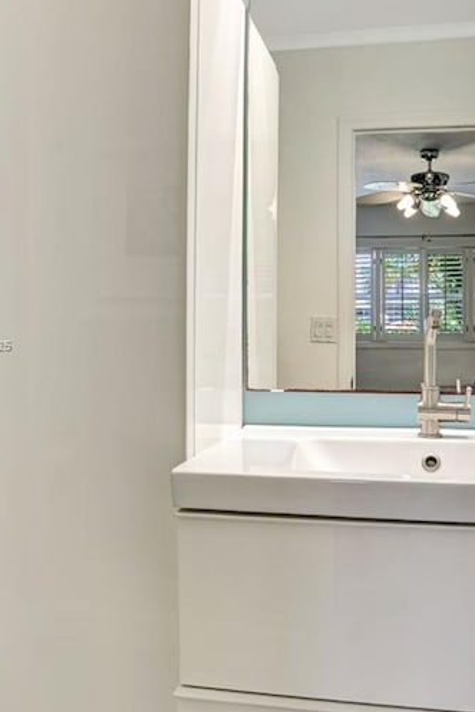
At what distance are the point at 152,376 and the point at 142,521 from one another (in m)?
0.27

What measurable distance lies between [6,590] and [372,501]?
77 cm

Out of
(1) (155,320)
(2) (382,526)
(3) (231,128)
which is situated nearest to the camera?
(2) (382,526)

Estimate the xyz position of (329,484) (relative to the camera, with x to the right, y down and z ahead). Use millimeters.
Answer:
(140, 193, 1111)

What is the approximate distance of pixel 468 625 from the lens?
107 cm

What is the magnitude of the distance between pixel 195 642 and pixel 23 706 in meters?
0.48

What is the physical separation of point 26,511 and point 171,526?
29 cm

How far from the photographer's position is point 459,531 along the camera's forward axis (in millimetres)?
1068

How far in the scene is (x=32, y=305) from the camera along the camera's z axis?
4.64 ft

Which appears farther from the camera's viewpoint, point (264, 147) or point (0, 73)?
point (264, 147)

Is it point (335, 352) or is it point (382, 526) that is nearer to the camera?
point (382, 526)

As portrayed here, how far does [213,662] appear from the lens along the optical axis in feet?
3.88

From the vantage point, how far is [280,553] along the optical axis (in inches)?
45.1

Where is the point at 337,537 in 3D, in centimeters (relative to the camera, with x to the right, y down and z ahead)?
(15, 28, 112)

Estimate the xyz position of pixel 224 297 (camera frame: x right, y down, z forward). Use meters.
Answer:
(-0.03, -0.12, 1.57)

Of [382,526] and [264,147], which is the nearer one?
[382,526]

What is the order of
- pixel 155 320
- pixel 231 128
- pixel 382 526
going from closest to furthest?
pixel 382 526 < pixel 155 320 < pixel 231 128

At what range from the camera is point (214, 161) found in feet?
4.92

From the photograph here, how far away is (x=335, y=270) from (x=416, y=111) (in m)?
0.40

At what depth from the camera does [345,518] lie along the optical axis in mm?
1116

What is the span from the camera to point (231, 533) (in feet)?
3.82

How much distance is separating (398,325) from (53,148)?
807 mm

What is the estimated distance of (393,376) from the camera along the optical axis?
5.42 feet
